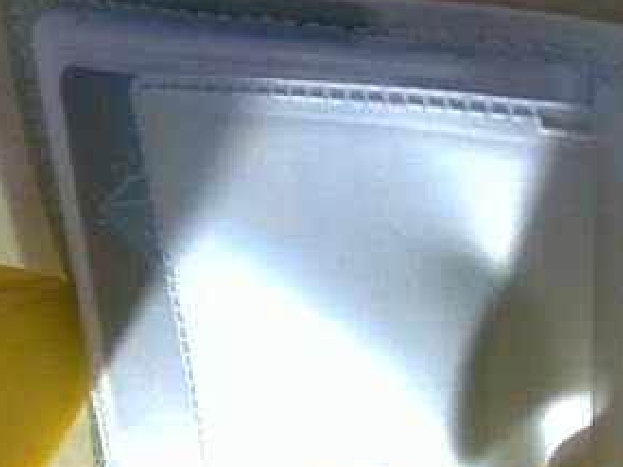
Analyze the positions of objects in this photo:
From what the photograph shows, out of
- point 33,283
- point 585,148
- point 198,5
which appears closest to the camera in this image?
point 585,148

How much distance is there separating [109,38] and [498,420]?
0.067m

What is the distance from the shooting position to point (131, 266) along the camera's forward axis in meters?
0.127

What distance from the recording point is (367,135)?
3.71 inches

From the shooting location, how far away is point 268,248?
111 mm

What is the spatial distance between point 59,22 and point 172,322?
0.044 meters

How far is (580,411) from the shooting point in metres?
0.093

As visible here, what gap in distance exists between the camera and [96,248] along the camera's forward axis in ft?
0.419

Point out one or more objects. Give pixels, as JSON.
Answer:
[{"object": "glaring clear sleeve", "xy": [335, 292]}]

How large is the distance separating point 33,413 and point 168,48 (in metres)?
0.056

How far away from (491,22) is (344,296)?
40 millimetres

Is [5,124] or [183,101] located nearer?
[183,101]

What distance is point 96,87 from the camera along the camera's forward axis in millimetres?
114

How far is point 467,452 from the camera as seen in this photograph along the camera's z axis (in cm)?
10.6

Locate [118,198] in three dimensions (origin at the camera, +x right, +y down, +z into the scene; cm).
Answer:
(-2.6, -0.5, 12.2)

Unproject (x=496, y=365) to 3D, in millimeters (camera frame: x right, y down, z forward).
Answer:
(22, 15, 98)

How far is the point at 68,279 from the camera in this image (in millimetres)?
144

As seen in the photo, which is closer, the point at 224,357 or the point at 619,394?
the point at 619,394
